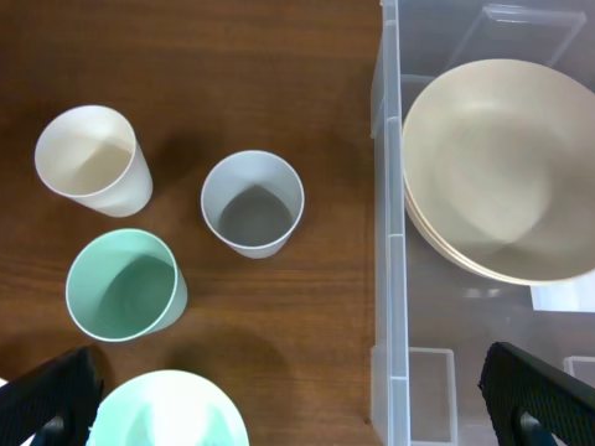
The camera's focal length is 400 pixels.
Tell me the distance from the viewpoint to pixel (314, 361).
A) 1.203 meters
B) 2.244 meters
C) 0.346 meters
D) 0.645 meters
C)
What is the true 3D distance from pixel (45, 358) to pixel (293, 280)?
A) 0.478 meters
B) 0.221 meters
B)
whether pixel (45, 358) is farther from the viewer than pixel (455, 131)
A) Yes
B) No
B)
